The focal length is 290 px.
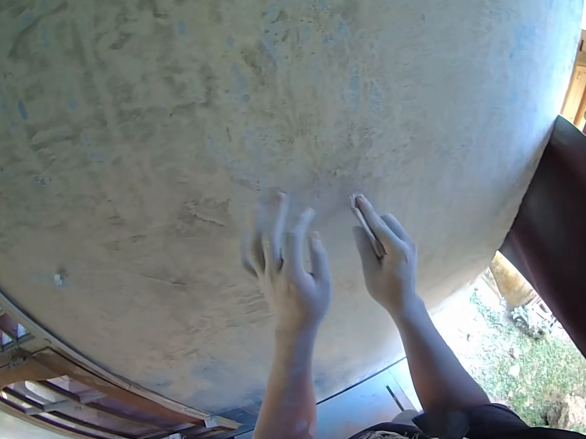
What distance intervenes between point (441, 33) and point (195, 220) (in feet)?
1.204

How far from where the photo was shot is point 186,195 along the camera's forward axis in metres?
0.297

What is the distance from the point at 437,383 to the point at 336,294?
0.275m

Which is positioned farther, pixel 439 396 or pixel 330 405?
pixel 330 405

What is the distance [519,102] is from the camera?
0.383 m

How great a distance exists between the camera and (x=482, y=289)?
7.212 feet

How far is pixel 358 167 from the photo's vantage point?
362 mm

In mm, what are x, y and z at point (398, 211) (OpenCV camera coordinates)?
(171, -14, 454)

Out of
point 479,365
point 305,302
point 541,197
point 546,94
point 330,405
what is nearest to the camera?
point 305,302

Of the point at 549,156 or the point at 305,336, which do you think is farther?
the point at 549,156

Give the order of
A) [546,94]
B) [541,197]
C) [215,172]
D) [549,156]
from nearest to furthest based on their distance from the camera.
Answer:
[215,172]
[546,94]
[549,156]
[541,197]

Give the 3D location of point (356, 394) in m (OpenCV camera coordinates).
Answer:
(0.293, 0.896, 1.268)

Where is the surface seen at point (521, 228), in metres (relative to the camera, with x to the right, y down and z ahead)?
(0.722, 0.024, 0.718)

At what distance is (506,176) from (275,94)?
1.866 feet

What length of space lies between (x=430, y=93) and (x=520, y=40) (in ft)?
0.732

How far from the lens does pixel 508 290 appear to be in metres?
1.986

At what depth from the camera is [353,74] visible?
0.273 meters

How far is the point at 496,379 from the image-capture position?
5.232 feet

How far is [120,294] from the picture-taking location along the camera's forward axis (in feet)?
1.129

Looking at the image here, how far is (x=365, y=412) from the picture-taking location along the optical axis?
120.7 cm

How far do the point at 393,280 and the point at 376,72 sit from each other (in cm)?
25.5

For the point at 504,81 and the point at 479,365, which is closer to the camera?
the point at 504,81

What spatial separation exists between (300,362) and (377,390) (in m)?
1.216
